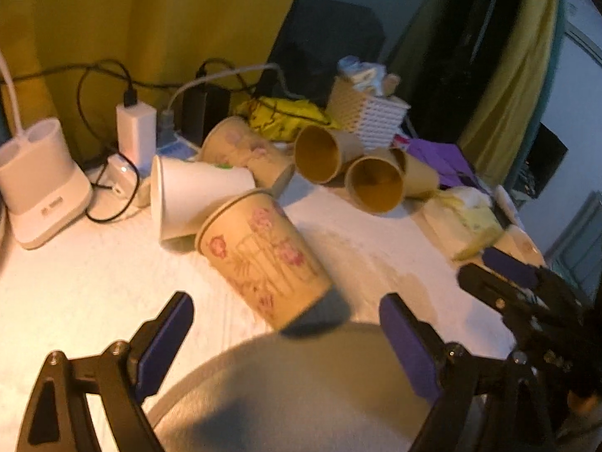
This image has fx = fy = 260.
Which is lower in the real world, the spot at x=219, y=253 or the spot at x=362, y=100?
the spot at x=219, y=253

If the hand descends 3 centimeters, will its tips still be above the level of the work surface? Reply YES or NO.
YES

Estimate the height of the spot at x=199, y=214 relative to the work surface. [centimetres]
3.8 centimeters

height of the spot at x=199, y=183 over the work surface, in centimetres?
5.7 centimeters

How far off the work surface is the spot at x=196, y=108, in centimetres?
7.2 centimeters

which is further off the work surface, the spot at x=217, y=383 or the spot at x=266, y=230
the spot at x=266, y=230

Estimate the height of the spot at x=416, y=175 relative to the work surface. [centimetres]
5.2 centimeters

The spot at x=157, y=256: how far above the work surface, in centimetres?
0.0 centimeters

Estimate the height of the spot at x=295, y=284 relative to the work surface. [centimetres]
4.9 centimeters

